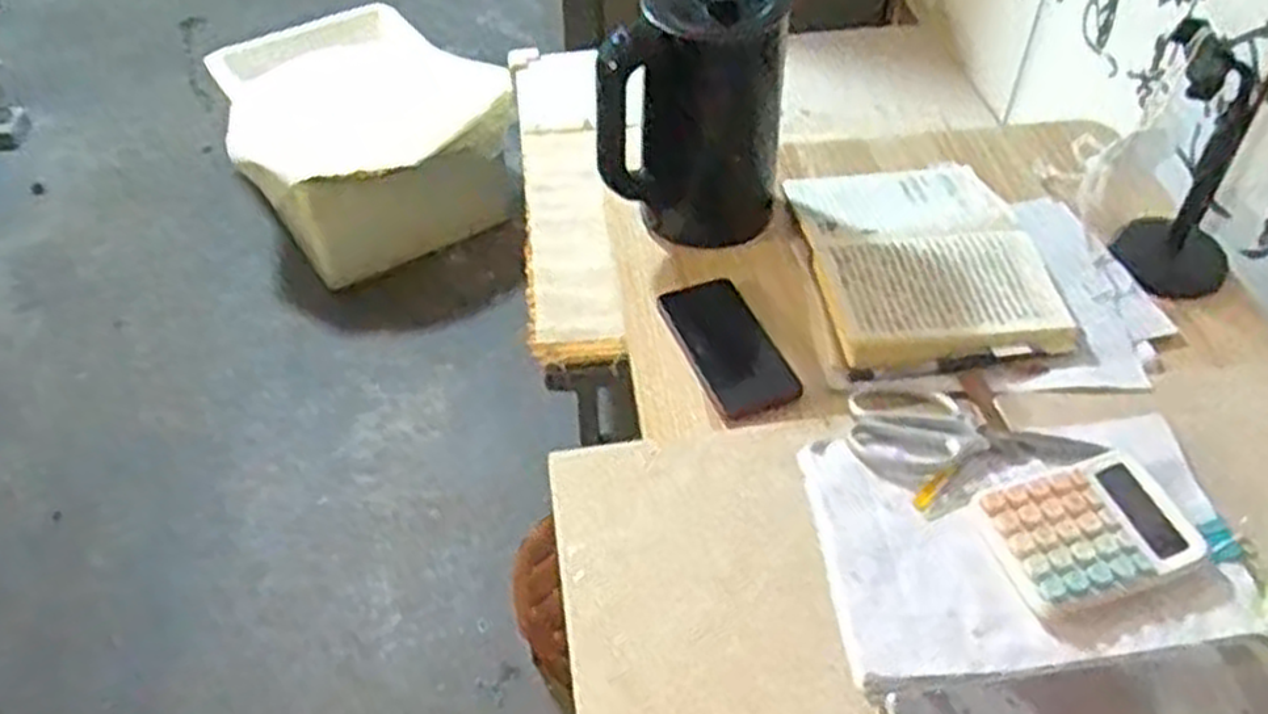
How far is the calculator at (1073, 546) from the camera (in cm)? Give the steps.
Opposite edges: (999, 563), (1175, 503)
True size across the view: about 13.6 cm
Size in pixels = sqrt((1175 - 999)^2 + (563 - 503)^2) = 186 px
Focal length: about 1000 px
Depth = focal length * true size / size in pixels = 1000 * 13.6 / 186 = 73.1 cm
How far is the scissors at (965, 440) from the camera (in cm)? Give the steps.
Opposite edges: (850, 448), (1106, 448)
True size across the view: about 20.8 cm
Size in pixels = 1106 - 850 = 256 px
Depth = focal length * true size / size in pixels = 1000 * 20.8 / 256 = 81.2 cm
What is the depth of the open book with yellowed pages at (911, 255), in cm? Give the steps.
Opposite edges: (784, 181), (1076, 347)
True size across the view: about 32.4 cm
Size in pixels = sqrt((1076 - 784)^2 + (347 - 181)^2) = 336 px
Depth = focal length * true size / size in pixels = 1000 * 32.4 / 336 = 96.4 cm
